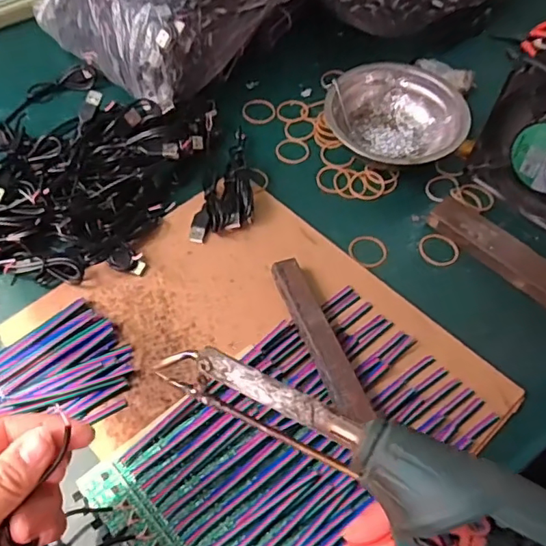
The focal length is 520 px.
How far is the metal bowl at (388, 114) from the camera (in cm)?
50.6
